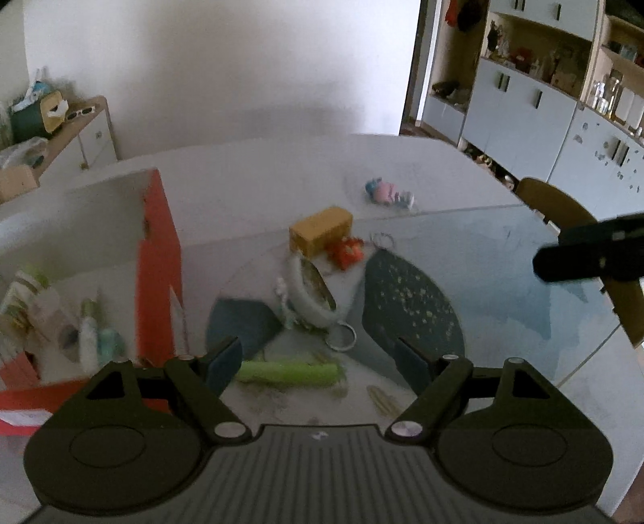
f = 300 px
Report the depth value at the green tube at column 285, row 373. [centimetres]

22.2 centimetres

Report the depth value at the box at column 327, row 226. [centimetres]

32.2 centimetres

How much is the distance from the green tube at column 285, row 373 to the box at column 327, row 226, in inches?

6.5 inches

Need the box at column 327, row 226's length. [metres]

0.079 metres

